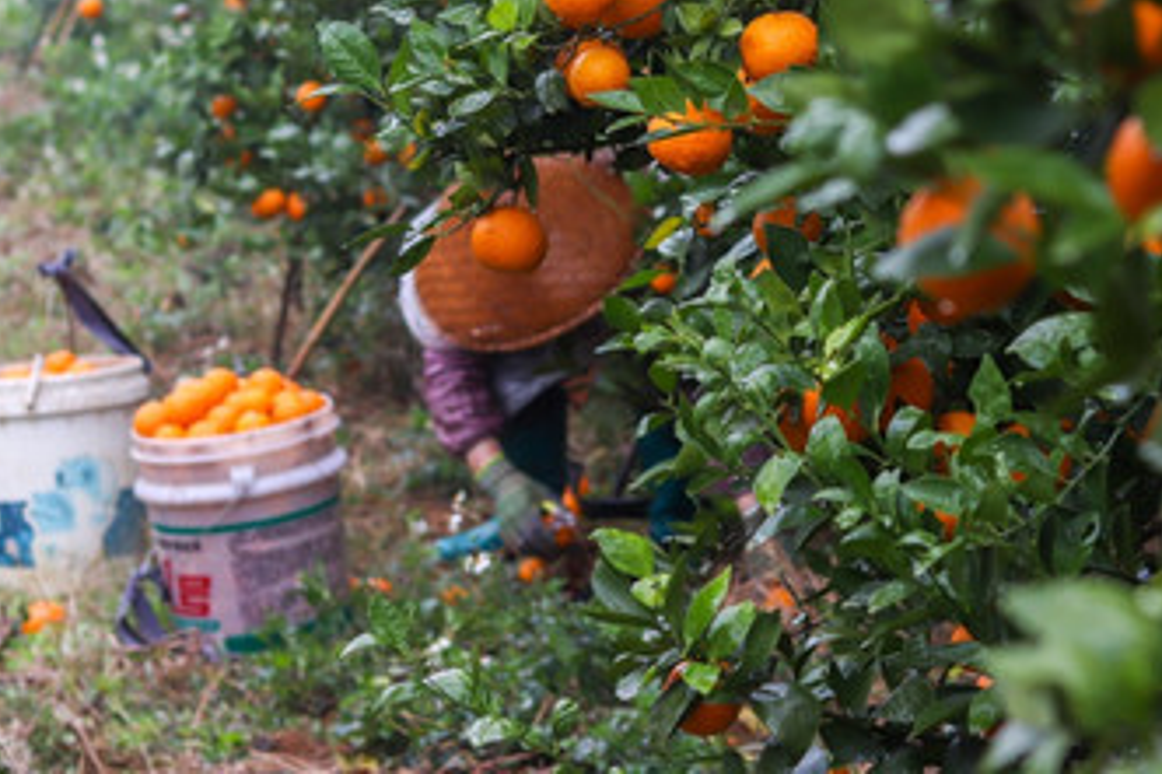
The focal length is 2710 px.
<question>What's the actual width across the white plastic bucket @ column 246, row 523? Say it as you would aloud.</question>
<answer>One foot.</answer>
<question>For the log: distance between the purple sleeve @ column 460, row 397 and the conical straw hat @ column 554, row 281? Say it as you would aloud.</question>
<answer>One foot.</answer>
<question>I'd like the distance from the camera to the conical straw hat. Say it as you would aloud.</question>
<answer>Fourteen feet.</answer>
